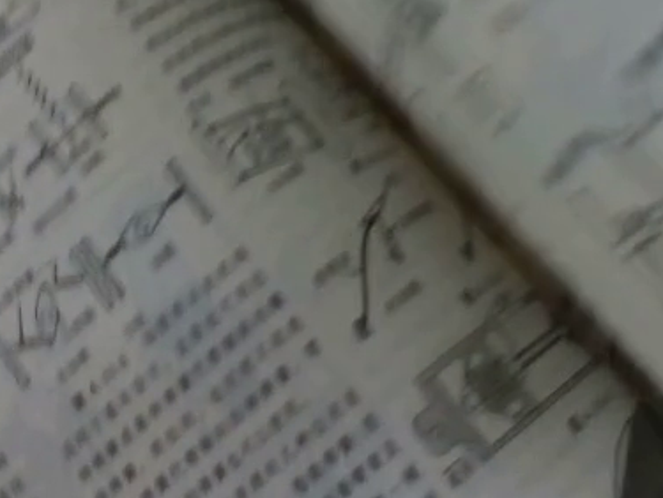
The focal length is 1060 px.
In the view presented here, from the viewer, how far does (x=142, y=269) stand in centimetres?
19.6

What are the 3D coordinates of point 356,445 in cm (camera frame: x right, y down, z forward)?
(0.4, 3.4, 18.5)

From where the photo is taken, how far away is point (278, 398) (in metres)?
0.189

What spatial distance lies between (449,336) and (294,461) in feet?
0.116

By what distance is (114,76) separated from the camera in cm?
20.5

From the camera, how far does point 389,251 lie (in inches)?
7.77

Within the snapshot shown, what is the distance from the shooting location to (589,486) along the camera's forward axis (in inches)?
7.32

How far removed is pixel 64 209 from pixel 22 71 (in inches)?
1.17

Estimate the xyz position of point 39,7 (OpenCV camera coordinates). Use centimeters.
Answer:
(-5.8, -4.8, 20.8)

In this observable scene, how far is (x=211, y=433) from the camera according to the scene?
19.0 centimetres

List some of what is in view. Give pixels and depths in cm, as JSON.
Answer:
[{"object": "book", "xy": [83, 299], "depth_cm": 19.7}]

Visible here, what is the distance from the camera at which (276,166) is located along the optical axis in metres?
0.200

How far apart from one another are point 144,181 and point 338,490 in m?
0.067

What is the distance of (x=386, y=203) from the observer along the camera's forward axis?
0.202 m

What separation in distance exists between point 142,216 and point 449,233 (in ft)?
0.190
